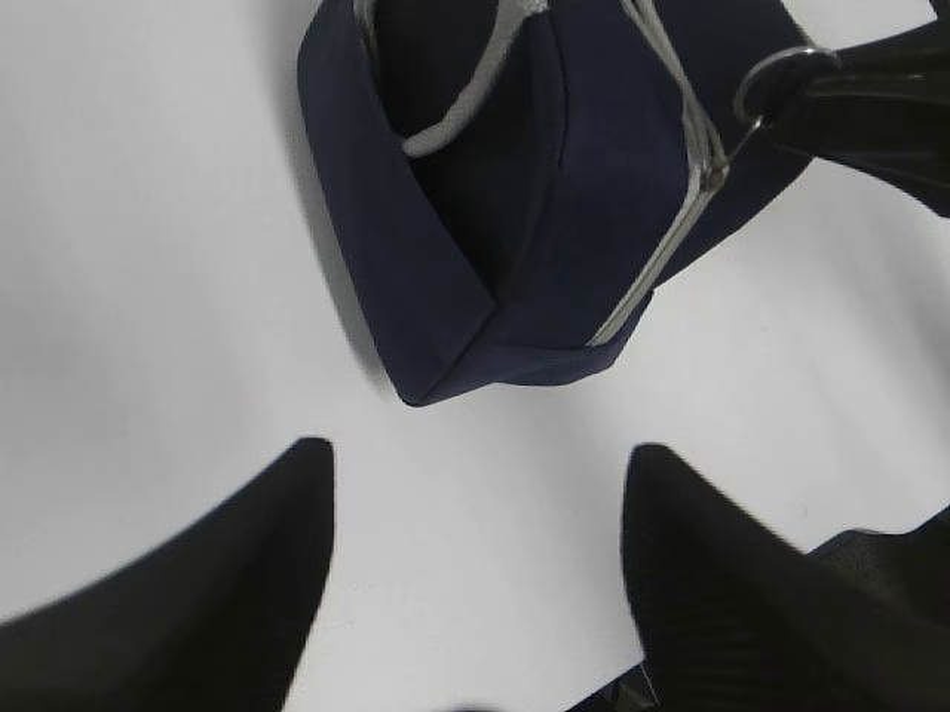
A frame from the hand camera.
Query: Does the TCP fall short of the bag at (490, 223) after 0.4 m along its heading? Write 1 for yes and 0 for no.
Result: 0
